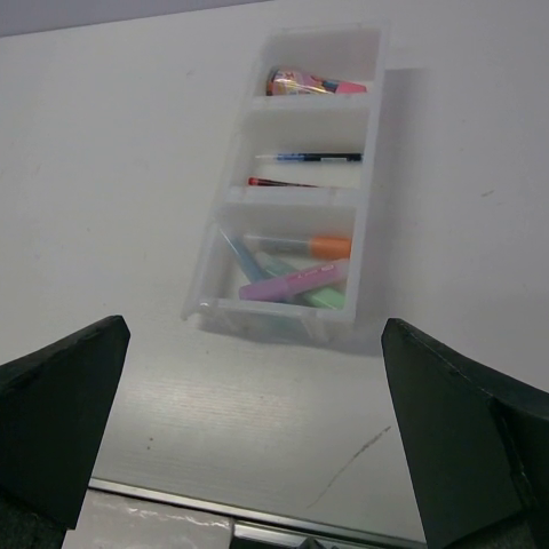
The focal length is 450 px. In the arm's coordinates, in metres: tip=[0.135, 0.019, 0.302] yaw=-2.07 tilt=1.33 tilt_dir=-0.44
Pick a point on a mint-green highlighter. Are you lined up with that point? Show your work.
Mint-green highlighter: pixel (324, 297)
Where the gripper would land if lowered vertically: (348, 430)
Error right in the image ≈ -0.014 m
Error up in the image ≈ 0.126 m
Image right, in the arm's axes = (cos(yaw), sin(yaw)) = (cos(-2.07), sin(-2.07)) = (-0.479, -0.878)
Image up, in the arm's axes = (-sin(yaw), cos(yaw)) = (0.878, -0.479)
Move = error right × image right + error up × image up = -0.014 × (-0.479, -0.878) + 0.126 × (0.878, -0.479) = (0.117, -0.048) m
Goal = tip + move = (0.135, 0.019) + (0.117, -0.048) = (0.252, -0.029) m
Length of the move = √(0.117² + (-0.048)²) = 0.126 m
Lined up (within 0.02 m)? 0.126 ≥ 0.02, so no
